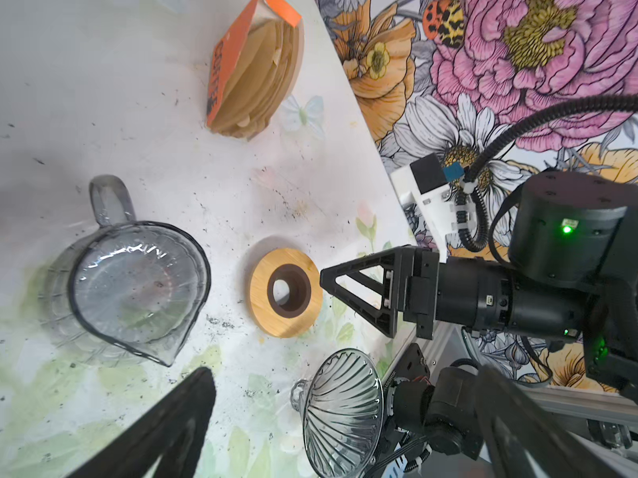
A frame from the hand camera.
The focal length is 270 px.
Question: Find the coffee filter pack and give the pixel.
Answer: column 255, row 79

